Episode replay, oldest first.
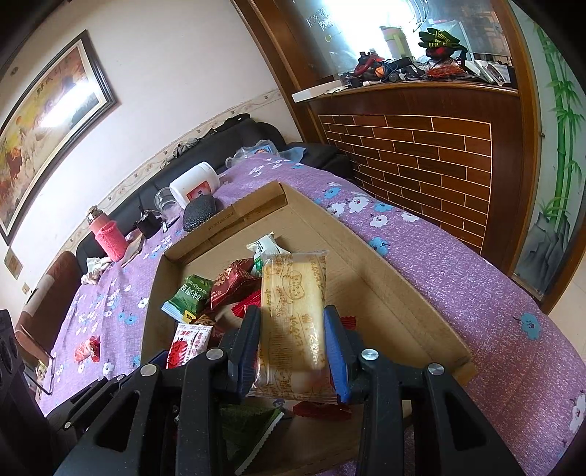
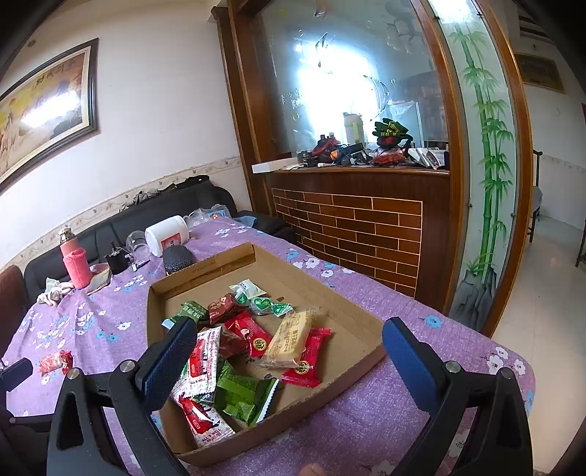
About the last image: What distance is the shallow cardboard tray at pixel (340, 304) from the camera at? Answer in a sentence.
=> The camera sees the shallow cardboard tray at pixel (340, 304) at a depth of 23.7 cm.
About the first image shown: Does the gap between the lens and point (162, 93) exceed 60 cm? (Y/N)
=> Y
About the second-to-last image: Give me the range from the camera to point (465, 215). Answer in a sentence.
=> From where the picture was taken, point (465, 215) is about 61.9 cm away.
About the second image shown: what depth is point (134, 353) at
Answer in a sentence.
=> Point (134, 353) is at a depth of 22.9 cm.
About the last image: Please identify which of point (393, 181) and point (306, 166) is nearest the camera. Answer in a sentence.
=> Looking at point (393, 181) and point (306, 166), what sits nearer the lens is point (393, 181).
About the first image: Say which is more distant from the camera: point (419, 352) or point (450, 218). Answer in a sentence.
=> Of the pair point (419, 352) and point (450, 218), the one farther out is point (450, 218).
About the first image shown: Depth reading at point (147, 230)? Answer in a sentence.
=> From where the picture was taken, point (147, 230) is about 52.1 cm away.
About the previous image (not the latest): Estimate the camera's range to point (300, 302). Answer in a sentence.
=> Seen from the camera, point (300, 302) lies at a depth of 12.0 cm.
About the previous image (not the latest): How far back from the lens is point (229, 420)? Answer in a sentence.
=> The distance between the lens and point (229, 420) is 9.9 cm.
